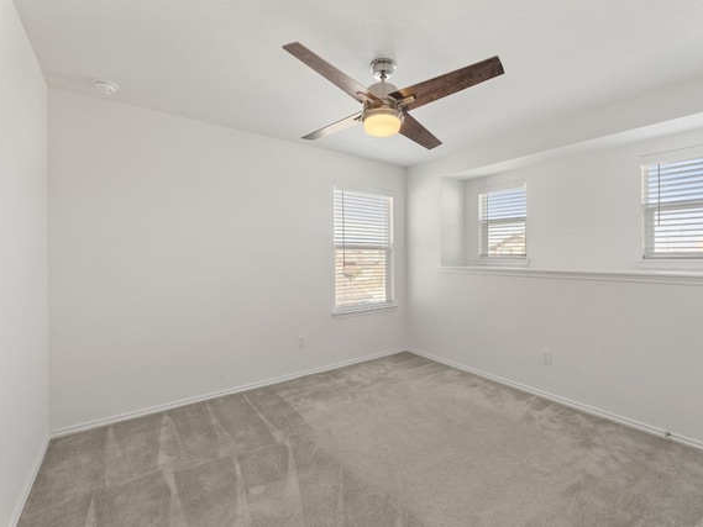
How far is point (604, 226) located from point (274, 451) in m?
3.34

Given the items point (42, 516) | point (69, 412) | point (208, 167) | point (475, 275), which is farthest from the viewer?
point (475, 275)

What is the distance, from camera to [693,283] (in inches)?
92.1

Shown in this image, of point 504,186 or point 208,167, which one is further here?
point 504,186

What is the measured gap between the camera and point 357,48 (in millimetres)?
2061

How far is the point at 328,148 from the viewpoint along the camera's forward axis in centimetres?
400

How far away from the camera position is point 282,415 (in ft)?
9.56

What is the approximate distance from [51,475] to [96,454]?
0.80 ft

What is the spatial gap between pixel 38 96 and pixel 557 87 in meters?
3.52

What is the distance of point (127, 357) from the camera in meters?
2.94

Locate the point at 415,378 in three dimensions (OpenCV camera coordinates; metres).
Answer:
(0.69, 1.22, 3.72)

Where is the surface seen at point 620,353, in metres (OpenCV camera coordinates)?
(2.14, 0.72, 2.72)

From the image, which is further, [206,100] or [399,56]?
[206,100]

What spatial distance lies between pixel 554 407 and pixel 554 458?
88 centimetres

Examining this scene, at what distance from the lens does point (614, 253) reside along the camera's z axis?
3.09 m

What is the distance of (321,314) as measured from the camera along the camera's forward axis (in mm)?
4013

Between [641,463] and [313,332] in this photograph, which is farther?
[313,332]

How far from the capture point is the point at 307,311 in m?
3.90

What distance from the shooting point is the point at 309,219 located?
3908mm

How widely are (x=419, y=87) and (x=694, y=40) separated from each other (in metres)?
1.62

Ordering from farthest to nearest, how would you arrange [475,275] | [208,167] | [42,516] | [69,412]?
[475,275] > [208,167] > [69,412] > [42,516]

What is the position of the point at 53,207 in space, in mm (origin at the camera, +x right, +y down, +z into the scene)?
(-2142, -401, 2669)

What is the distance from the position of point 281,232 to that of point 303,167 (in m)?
0.76
